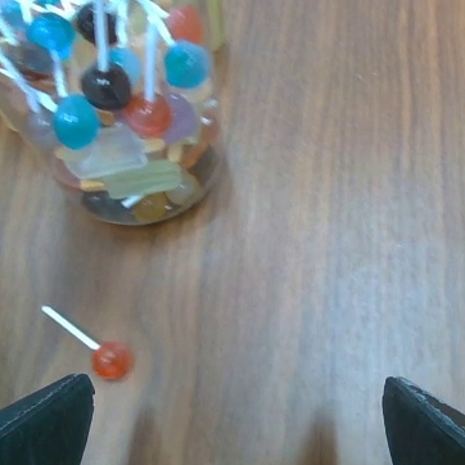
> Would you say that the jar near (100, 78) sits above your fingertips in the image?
yes
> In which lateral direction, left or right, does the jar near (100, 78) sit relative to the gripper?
left
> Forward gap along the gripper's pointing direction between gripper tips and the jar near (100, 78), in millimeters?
70 mm
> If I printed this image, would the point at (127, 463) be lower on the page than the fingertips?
yes
